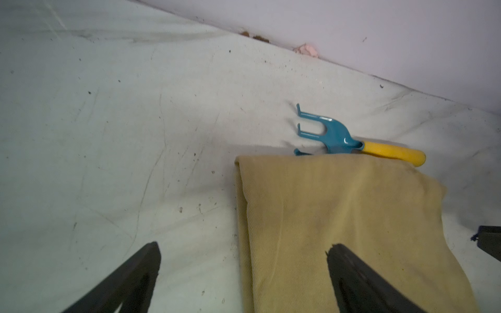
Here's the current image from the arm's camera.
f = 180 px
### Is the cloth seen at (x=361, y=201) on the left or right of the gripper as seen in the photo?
It's right for the cloth seen at (x=361, y=201).

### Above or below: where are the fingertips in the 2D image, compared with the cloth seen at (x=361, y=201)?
The fingertips appear below the cloth seen at (x=361, y=201) in the 2D image.

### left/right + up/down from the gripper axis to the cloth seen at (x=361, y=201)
It's 14 cm to the right and 6 cm down in the gripper's frame.

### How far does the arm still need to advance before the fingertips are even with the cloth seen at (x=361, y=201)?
I'd say 11 cm.

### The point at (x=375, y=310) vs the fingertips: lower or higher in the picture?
In the picture, the point at (x=375, y=310) appears lower than the fingertips.

